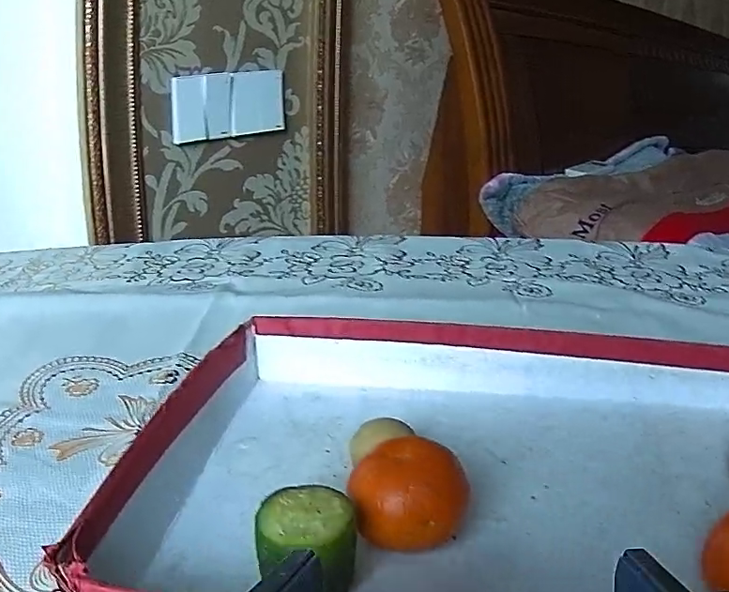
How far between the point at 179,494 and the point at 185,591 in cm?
5.2

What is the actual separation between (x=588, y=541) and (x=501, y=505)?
3.9 centimetres

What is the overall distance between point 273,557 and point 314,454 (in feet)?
0.302

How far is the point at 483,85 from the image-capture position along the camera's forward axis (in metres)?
1.166

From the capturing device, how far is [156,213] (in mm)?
909

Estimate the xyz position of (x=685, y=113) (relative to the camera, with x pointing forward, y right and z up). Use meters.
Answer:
(1.776, 0.869, 0.537)

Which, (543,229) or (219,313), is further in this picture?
(543,229)

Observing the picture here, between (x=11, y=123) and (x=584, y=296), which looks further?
(x=11, y=123)

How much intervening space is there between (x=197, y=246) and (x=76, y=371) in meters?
0.240

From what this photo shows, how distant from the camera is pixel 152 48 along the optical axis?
83.8cm

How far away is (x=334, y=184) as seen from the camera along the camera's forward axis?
1106 mm

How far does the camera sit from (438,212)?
1.275 m

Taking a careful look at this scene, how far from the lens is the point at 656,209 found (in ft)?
3.572

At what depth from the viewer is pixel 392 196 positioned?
126.4 centimetres

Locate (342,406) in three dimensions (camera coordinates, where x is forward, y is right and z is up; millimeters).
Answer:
(338, -11, -53)

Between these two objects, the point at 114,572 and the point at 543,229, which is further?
the point at 543,229

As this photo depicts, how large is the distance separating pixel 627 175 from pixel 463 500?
1200 millimetres

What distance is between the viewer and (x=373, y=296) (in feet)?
1.564

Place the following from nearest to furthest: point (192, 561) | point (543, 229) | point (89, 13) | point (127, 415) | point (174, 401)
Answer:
point (192, 561)
point (174, 401)
point (127, 415)
point (89, 13)
point (543, 229)

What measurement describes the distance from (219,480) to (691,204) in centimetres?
117.9

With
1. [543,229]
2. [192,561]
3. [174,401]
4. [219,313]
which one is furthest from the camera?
[543,229]

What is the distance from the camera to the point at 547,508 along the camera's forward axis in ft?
0.852

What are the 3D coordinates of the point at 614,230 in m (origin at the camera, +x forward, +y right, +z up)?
(1.024, 0.375, 0.107)
